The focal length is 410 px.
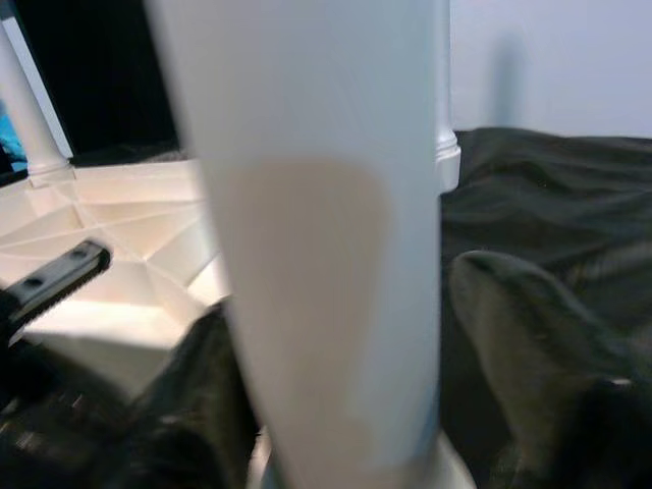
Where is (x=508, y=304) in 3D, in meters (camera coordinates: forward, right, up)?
(0.070, 0.031, -0.011)

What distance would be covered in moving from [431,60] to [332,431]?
0.193ft

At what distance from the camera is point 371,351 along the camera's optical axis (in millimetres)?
61

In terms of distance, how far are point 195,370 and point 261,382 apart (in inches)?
0.43

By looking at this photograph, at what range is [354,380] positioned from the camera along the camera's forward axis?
6.2 cm

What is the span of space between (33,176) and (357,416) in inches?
27.60

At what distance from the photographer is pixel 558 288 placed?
2.87 inches

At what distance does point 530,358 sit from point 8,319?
0.535 feet

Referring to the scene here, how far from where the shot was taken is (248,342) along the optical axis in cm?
6.5

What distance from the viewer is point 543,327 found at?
65mm

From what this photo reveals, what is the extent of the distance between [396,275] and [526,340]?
0.081 ft

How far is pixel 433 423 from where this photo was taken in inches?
2.88

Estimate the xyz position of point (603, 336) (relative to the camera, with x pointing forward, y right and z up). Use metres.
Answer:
(0.062, 0.041, -0.015)

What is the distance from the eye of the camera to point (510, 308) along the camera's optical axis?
0.070 m

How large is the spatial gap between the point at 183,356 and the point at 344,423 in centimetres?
2.7

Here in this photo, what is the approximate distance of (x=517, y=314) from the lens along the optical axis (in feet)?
0.225

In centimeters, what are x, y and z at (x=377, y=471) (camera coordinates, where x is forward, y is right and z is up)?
(6.9, 0.8, -3.9)

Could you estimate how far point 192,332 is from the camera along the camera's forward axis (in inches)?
2.61
